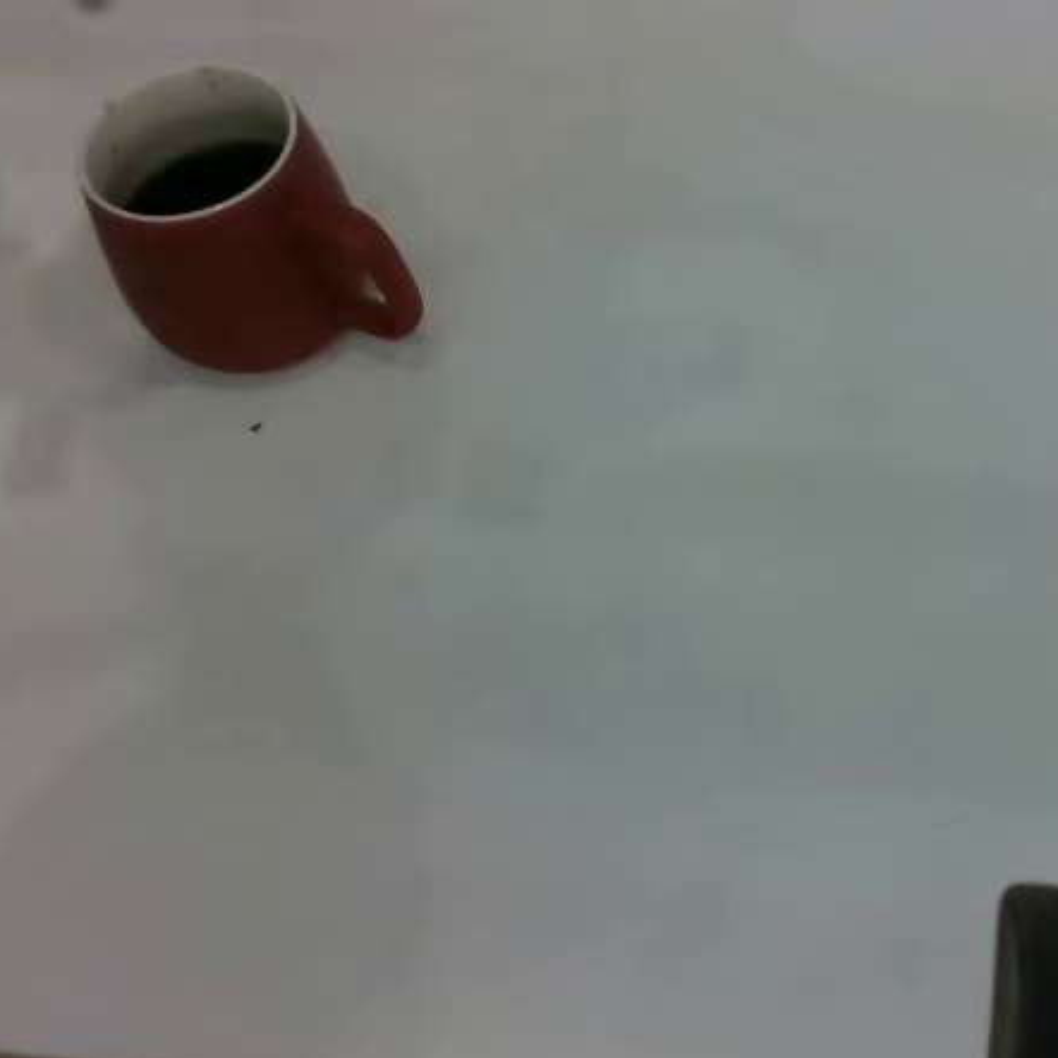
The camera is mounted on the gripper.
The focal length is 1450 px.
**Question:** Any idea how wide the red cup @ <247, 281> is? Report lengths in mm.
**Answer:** 80 millimetres, roughly.

